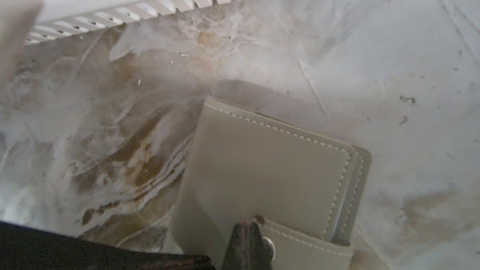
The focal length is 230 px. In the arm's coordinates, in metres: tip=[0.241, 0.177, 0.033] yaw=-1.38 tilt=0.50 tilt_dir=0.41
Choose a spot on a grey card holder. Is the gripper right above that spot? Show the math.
Grey card holder: pixel (268, 171)
Going straight down, the gripper lands at: (253, 213)
Error right in the image: about 0.009 m
Error up in the image: about 0.024 m
Image right, in the arm's axes = (cos(yaw), sin(yaw)) = (cos(-1.38), sin(-1.38)) = (0.190, -0.982)
Image up, in the arm's axes = (-sin(yaw), cos(yaw)) = (0.982, 0.190)
Move = error right * image right + error up * image up = 0.009 * (0.190, -0.982) + 0.024 * (0.982, 0.190) = (0.025, -0.004) m
Target = tip + move = (0.241, 0.177) + (0.025, -0.004) = (0.266, 0.173) m
Length of the move = sqrt(0.025^2 + (-0.004)^2) = 0.025 m
Lined up (within 0.02 m)? 0.025 >= 0.02, so no
